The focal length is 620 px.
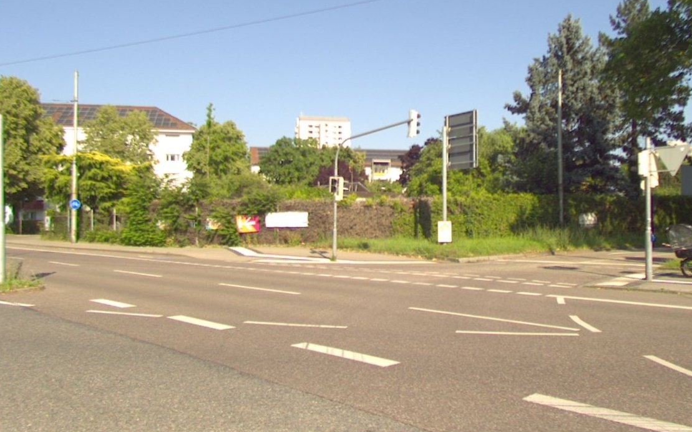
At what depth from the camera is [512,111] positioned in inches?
1657

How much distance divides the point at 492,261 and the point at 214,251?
14.3 metres

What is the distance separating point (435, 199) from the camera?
33.2 metres

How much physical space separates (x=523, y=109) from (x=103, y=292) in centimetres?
3420

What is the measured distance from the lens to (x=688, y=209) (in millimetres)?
41307

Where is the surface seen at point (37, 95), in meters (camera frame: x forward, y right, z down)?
(65.39, -31.77, -12.14)

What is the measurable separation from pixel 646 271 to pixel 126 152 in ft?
212

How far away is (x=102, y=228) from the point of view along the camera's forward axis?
3995 centimetres

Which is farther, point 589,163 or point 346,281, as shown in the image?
point 589,163

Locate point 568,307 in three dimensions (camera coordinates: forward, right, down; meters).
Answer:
(10.31, 3.74, 1.50)

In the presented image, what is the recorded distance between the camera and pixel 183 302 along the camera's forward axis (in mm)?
11422

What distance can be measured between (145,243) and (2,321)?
85.6ft

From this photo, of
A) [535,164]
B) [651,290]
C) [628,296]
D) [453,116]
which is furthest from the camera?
[535,164]

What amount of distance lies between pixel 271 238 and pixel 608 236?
17141 millimetres

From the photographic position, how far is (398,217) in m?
30.7

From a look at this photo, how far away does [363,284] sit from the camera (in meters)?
14.8

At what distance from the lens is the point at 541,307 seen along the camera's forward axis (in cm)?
1036

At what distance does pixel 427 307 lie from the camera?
10.5 m

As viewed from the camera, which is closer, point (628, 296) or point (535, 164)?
point (628, 296)

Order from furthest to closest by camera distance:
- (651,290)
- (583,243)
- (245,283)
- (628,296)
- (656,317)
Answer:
1. (583,243)
2. (245,283)
3. (651,290)
4. (628,296)
5. (656,317)

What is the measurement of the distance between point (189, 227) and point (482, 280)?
2094 centimetres

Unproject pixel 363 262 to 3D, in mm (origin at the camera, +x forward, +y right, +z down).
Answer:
(24207, 716, 1777)

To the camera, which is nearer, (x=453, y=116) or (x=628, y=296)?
(x=628, y=296)
